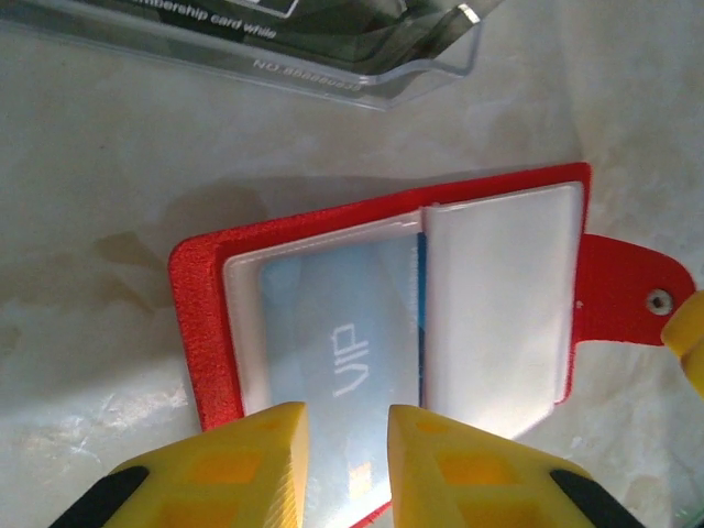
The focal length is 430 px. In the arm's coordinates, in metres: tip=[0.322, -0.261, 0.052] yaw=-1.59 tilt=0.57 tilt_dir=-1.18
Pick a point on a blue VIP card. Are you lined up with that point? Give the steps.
Blue VIP card: at (343, 318)
Going straight down, the gripper lands at: (303, 380)
Gap right in the picture ≈ 0.013 m
Gap up in the picture ≈ 0.015 m
Picture right, in the arm's axes = (cos(yaw), sin(yaw)) = (cos(-1.59), sin(-1.59)) = (-0.019, -1.000)
Picture up, in the arm's axes = (-sin(yaw), cos(yaw)) = (1.000, -0.019)
Move = gap right × picture right + gap up × picture up = 0.013 × (-0.019, -1.000) + 0.015 × (1.000, -0.019) = (0.015, -0.013) m
Target = tip + move = (0.322, -0.261) + (0.015, -0.013) = (0.337, -0.274) m
Distance to move = √(0.015² + (-0.013)²) = 0.01985 m
Lined up (within 0.02 m)? 0.01985 < 0.02, so yes
